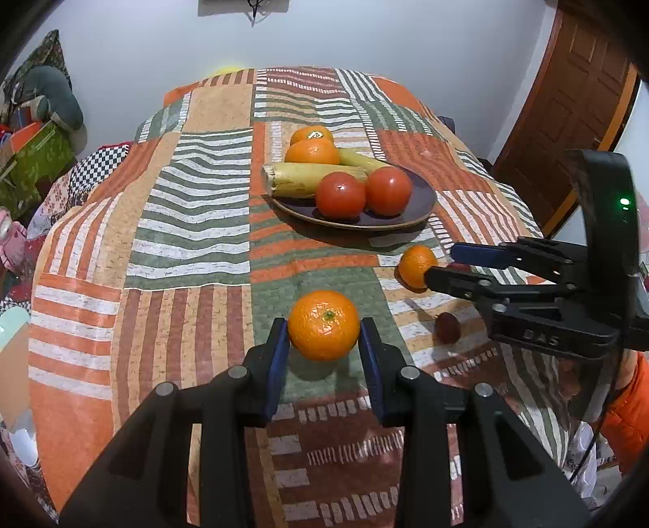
breadth of the orange mandarin ... 32 millimeters
depth reading for the dark plate ... 264 millimeters
farther from camera (the striped patchwork cloth vs the orange mandarin) ... the striped patchwork cloth
